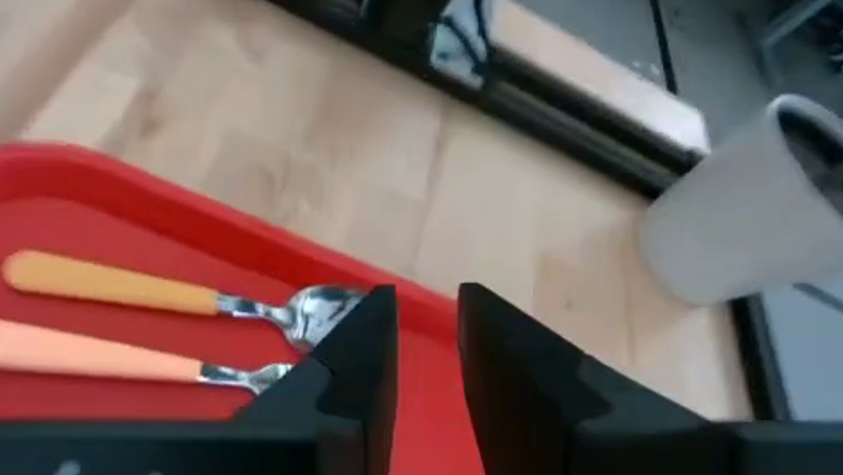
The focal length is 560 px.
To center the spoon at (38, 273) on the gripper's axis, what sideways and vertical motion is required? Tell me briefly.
Move 15.5 cm left and 5.5 cm down.
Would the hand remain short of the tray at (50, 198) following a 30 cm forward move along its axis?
no
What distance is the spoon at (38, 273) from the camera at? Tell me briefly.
The depth is 24.1 cm.
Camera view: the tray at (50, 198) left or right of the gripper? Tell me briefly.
Easy: left.
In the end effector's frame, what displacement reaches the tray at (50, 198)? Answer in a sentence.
The gripper should go 16.5 cm left, 3.3 cm down and 15.5 cm forward.
